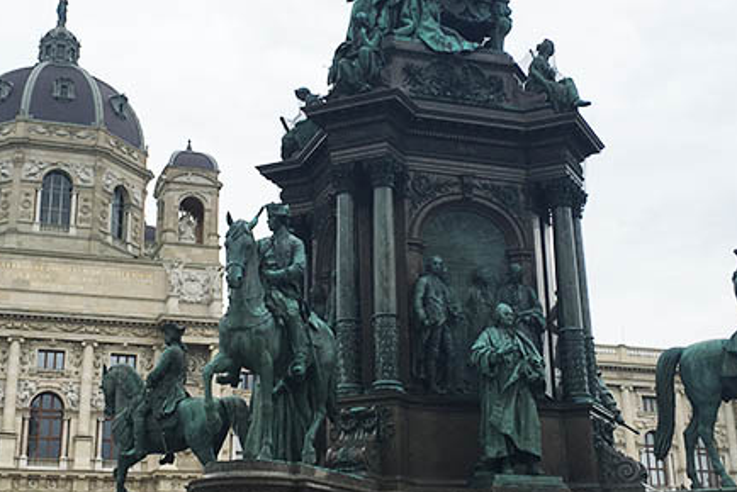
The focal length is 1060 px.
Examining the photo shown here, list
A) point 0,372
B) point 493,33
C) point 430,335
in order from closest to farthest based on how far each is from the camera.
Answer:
1. point 430,335
2. point 493,33
3. point 0,372

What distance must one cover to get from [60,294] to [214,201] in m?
12.4

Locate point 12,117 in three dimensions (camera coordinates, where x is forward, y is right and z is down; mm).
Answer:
(65948, -22393, -8064)

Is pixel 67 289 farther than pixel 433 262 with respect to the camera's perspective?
Yes

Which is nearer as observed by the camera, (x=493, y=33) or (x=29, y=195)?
(x=493, y=33)

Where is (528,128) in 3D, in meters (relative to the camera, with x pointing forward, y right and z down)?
(12.09, 1.83, -1.35)

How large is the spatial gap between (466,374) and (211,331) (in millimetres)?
47731

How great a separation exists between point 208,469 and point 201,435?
12.1 ft

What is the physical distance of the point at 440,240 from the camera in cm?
1181

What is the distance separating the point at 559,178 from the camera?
1204 cm

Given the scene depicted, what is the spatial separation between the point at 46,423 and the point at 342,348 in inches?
1898

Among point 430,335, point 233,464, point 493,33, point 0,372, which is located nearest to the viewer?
point 233,464

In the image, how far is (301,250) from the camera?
394 inches

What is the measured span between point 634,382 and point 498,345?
58.4 m

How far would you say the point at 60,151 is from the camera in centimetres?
6442

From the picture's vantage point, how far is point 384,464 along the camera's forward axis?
10.3 m

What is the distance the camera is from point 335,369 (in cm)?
1008

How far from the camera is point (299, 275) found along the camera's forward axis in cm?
993

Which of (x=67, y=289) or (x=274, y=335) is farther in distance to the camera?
(x=67, y=289)

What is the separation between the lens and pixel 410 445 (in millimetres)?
10545

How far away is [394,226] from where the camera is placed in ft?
37.6

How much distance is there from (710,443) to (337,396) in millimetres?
4136

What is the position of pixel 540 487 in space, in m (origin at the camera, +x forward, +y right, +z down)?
(10.08, 1.62, 2.27)
